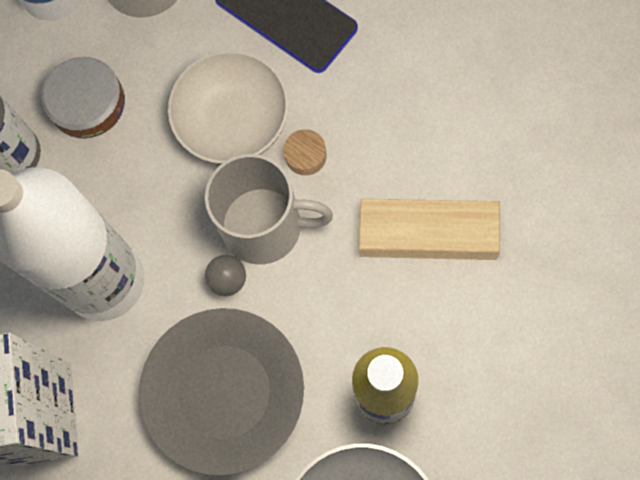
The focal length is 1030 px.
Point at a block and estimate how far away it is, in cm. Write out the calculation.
Pixel: (429, 229)
Edge pixels: (360, 227), (499, 230)
Span in pixels = √((499 − 360)² + (230 − 227)²) = 139 px
Actual span ≈ 14.0 cm
Depth = focal length × actual span / span in pixels = 1030 × 14.0 / 139 = 103.7 cm
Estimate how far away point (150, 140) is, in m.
1.12
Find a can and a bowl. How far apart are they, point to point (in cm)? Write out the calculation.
Can: pixel (83, 97), depth ≈ 110.4 cm
Bowl: pixel (228, 106), depth ≈ 112.5 cm
Offset across the image ≈ 15.3 cm
Depth offset = 112.5 − 110.4 = 2.1 cm
Distance = √(offset across the image² + depth offset²) = √(15.3² + 2.1²) = 15.4 cm
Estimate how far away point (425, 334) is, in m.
1.05
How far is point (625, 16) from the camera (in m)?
1.13
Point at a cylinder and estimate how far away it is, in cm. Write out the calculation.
Pixel: (305, 152)
Edge pixels: (300, 130), (309, 174)
Span in pixels = √((309 − 300)² + (174 − 130)²) = 45 px
Actual span ≈ 4.8 cm
Depth = focal length × actual span / span in pixels = 1030 × 4.8 / 45 = 109.9 cm
